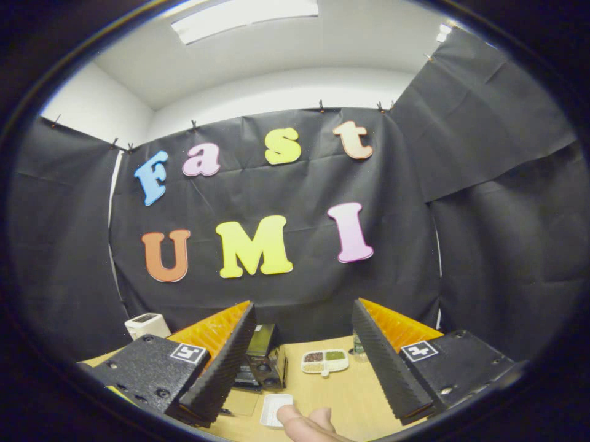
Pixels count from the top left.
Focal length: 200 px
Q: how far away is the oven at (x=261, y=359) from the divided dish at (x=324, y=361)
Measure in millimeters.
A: About 306mm.
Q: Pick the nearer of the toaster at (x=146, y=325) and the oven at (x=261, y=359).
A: Closer: the oven
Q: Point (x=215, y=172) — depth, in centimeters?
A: 100.5cm.
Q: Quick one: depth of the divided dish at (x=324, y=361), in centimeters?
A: Depth: 54.3cm.
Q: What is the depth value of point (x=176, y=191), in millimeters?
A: Roughly 972mm from the viewpoint.
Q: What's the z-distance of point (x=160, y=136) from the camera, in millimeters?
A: The depth is 1076mm.
